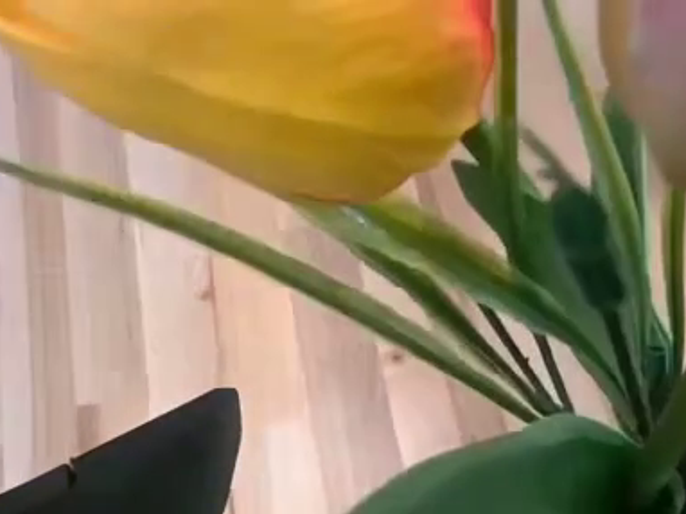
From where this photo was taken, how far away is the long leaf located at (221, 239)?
35.7 cm
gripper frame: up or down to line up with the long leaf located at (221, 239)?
Down
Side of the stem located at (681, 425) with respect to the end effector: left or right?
Right
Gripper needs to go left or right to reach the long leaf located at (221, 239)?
Left
